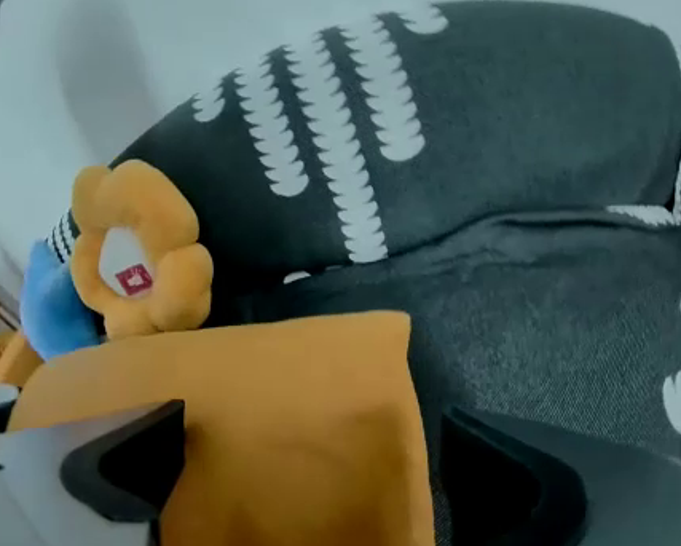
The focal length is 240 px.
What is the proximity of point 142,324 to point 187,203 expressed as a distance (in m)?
0.193

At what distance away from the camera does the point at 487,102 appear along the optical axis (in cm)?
21.2

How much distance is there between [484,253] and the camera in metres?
0.263

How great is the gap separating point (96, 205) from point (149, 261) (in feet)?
0.375

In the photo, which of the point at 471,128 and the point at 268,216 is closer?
the point at 471,128

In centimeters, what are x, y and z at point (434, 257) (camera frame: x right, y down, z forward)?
(11.2, -1.9, 28.3)

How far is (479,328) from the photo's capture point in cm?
20.6

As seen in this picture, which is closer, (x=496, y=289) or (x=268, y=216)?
(x=496, y=289)

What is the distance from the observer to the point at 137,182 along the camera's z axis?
0.232 meters

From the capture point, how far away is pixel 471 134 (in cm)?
22.9

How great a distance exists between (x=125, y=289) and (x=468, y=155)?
1.583 feet

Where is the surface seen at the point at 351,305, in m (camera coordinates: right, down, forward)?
(0.013, 0.038, 0.281)

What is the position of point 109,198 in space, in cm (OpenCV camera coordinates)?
(-29.4, -10.5, 22.5)

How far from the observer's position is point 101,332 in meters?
0.367

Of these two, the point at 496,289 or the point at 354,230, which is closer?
the point at 496,289

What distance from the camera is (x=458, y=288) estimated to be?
24.7 cm

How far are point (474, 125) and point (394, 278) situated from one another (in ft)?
0.625

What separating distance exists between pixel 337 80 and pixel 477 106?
0.481 ft

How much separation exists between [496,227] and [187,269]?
386 mm

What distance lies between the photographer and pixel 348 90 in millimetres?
223

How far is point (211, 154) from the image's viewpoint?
26.2 centimetres
